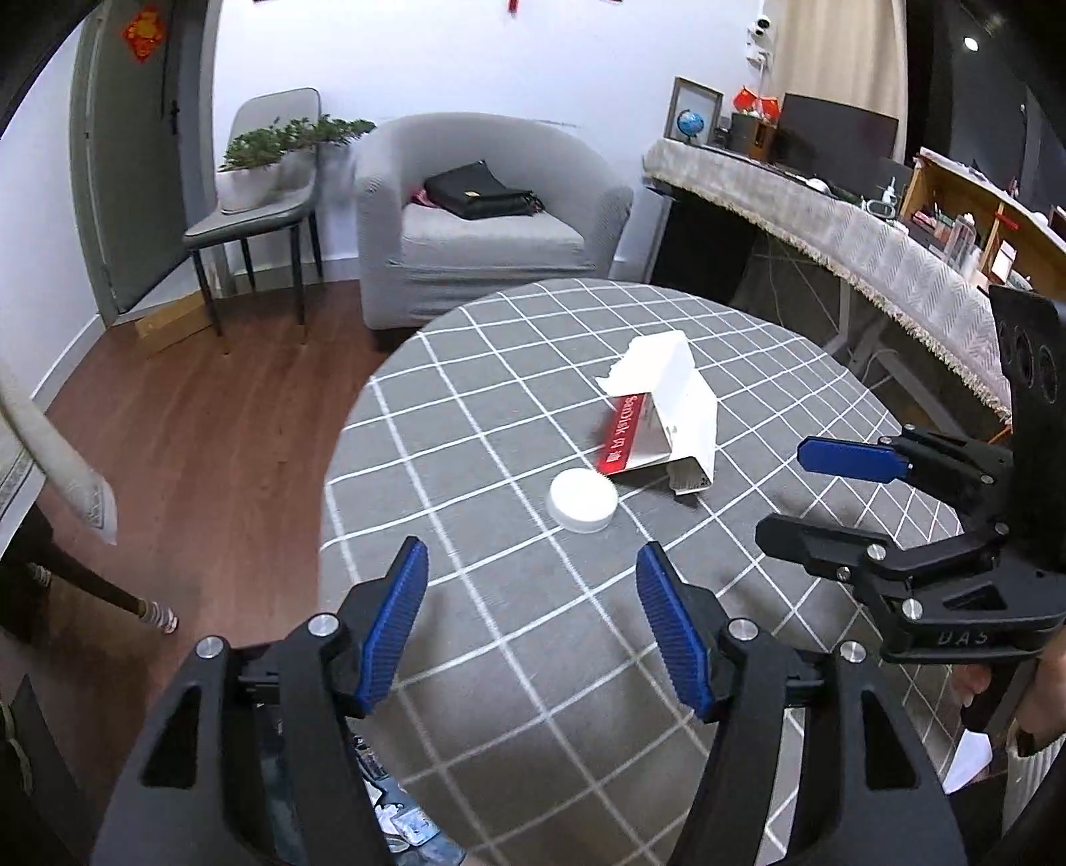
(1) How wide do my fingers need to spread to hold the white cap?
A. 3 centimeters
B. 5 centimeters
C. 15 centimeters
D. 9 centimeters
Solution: A
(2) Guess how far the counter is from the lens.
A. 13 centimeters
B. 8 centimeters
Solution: A
